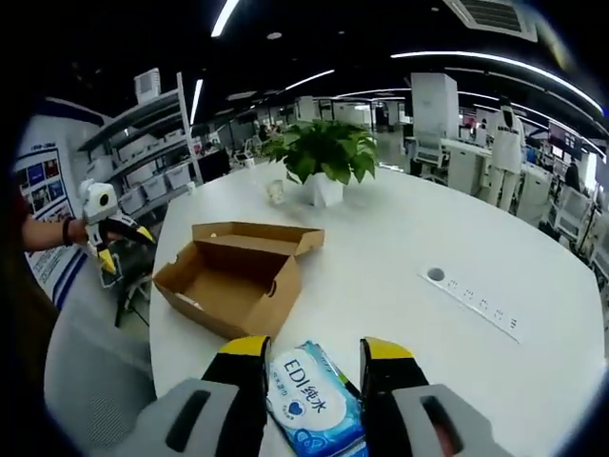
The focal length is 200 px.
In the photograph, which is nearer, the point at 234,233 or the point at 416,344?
the point at 416,344

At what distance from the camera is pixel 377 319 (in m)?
0.311

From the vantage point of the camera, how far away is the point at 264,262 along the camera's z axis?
0.376m

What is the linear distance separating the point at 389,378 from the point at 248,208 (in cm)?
80.5

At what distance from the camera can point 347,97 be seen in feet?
16.281

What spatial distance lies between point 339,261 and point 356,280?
0.070 metres

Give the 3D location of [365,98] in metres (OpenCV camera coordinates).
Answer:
(1.583, -4.600, 4.901)

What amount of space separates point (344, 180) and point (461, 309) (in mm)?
478

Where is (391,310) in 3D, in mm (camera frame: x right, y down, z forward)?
(133, 113, 320)

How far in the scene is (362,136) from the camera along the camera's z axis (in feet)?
1.752

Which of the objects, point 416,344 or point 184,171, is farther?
point 184,171

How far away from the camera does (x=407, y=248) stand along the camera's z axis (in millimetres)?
451

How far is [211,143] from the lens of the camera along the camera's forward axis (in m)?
5.087

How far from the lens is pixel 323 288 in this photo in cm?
38.8

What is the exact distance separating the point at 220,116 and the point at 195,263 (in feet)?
21.613

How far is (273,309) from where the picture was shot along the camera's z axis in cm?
29.1

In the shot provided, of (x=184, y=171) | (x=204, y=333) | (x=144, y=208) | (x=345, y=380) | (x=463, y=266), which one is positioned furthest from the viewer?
(x=184, y=171)
